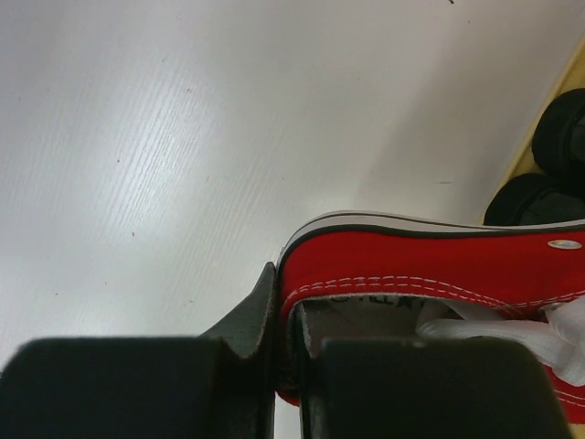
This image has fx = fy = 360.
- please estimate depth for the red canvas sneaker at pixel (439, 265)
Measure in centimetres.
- 11.4 cm
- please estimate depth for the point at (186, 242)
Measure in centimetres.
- 32.6 cm
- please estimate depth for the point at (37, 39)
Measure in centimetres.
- 27.7 cm
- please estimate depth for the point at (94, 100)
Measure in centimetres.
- 29.0 cm
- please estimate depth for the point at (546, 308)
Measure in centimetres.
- 11.6 cm
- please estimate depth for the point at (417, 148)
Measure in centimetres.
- 30.3 cm
